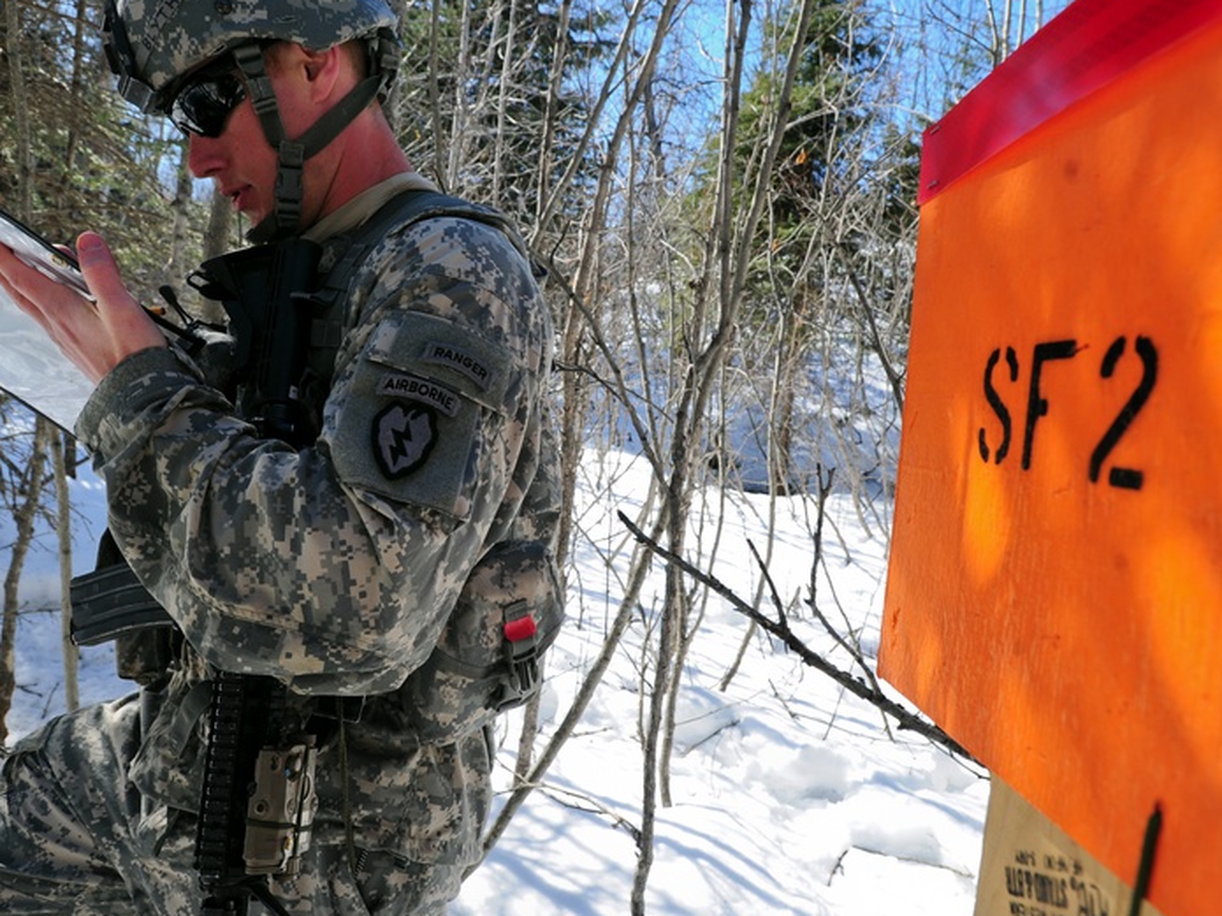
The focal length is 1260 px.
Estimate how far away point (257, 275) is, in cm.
121.6
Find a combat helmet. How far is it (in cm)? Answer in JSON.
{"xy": [243, 14], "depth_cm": 119.5}
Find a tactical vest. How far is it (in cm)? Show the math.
Location: (292, 412)
Endpoints: (250, 248), (440, 739)
Size in the image = √((440 - 250)² + (739 - 248)²) = 526 px
True size ≈ 50.4 cm
Depth = focal length × true size / size in the image = 1260 × 50.4 / 526 = 120.7 cm
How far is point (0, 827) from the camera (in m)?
1.33
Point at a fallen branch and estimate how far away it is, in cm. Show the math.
Location: (802, 646)
Endpoints: (619, 516), (971, 758)
Size in the image = √((971 - 619)² + (758 - 516)²) = 427 px
True size ≈ 38.4 cm
Depth = focal length × true size / size in the image = 1260 × 38.4 / 427 = 113.3 cm
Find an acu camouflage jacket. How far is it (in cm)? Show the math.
Location: (352, 530)
Endpoints: (320, 836), (426, 181)
Size in the image = √((426 - 320)² + (836 - 181)²) = 664 px
True size ≈ 55.6 cm
Depth = focal length × true size / size in the image = 1260 × 55.6 / 664 = 105.5 cm
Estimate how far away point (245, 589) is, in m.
1.02
